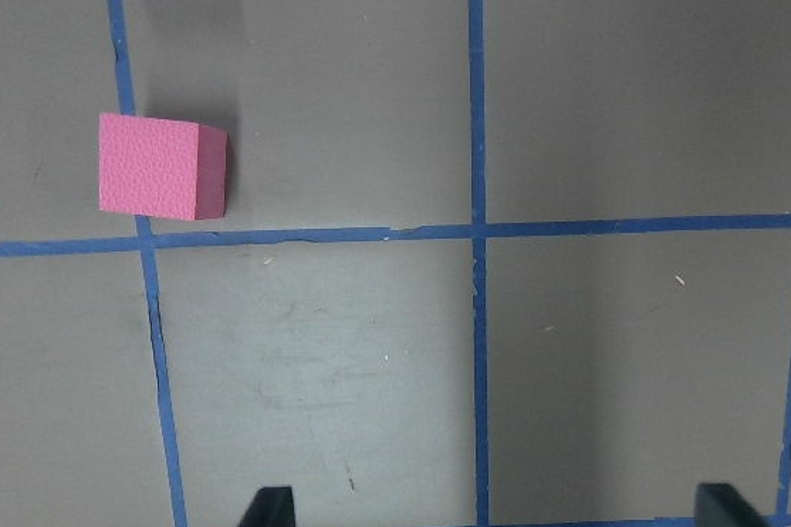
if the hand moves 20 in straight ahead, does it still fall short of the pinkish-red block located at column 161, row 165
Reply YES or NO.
NO
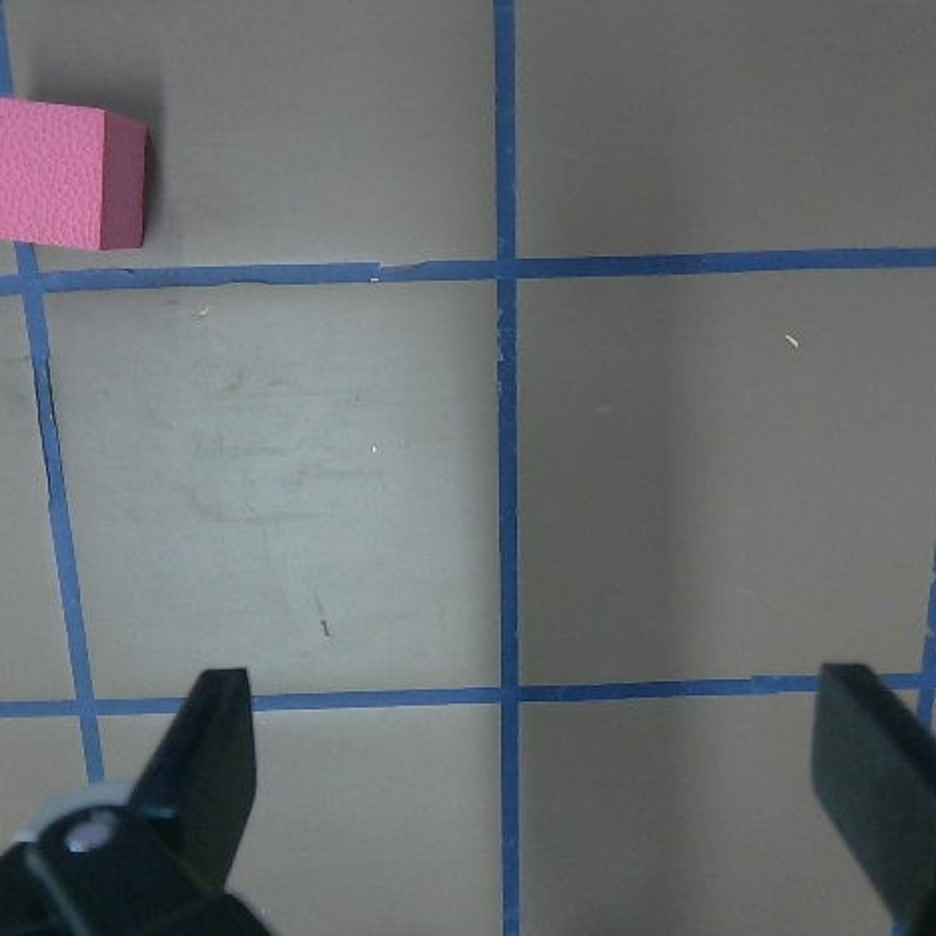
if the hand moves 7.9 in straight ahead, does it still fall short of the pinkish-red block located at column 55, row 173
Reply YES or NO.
YES
